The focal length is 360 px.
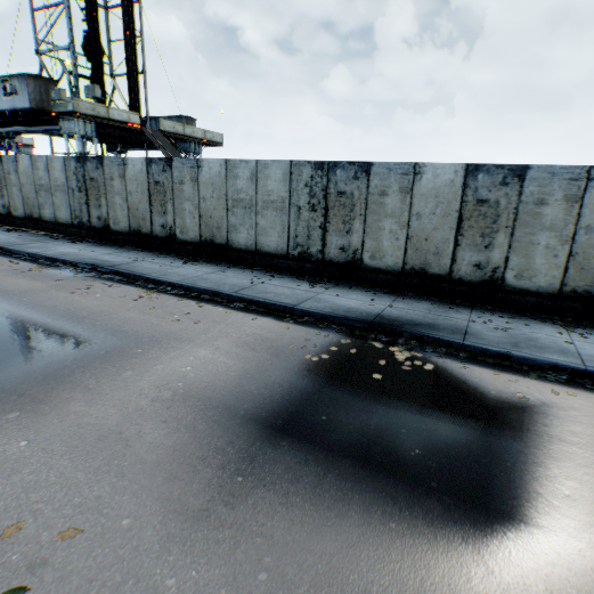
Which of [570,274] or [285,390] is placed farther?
[570,274]

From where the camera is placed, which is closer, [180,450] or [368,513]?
[368,513]

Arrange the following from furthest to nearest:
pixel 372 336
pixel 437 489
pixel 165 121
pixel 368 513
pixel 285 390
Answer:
pixel 165 121 → pixel 372 336 → pixel 285 390 → pixel 437 489 → pixel 368 513

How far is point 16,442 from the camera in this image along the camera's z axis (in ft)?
13.4

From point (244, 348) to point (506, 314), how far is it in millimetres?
6345

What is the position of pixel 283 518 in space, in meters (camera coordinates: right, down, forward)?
(-0.12, 1.96, 3.23)

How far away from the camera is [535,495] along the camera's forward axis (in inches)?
139

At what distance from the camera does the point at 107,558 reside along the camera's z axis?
2.86 metres

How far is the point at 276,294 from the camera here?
369 inches

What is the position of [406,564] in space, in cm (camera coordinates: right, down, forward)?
(87, 212, 284)

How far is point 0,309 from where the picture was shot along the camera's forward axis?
8.08 metres

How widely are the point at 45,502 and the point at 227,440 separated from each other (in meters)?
1.70

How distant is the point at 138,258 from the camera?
42.8 feet

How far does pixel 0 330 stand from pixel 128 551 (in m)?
6.01

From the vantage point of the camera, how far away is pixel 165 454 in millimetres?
3970

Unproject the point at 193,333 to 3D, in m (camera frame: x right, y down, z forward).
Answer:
(-2.01, 0.71, 7.21)

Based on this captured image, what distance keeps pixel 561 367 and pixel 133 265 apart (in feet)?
38.1

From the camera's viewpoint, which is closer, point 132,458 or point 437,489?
point 437,489

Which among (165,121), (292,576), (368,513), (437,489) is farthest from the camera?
(165,121)

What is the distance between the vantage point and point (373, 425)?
4548mm

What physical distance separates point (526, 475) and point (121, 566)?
154 inches

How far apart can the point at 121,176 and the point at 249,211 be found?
6.11m

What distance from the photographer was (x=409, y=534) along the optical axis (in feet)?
10.2
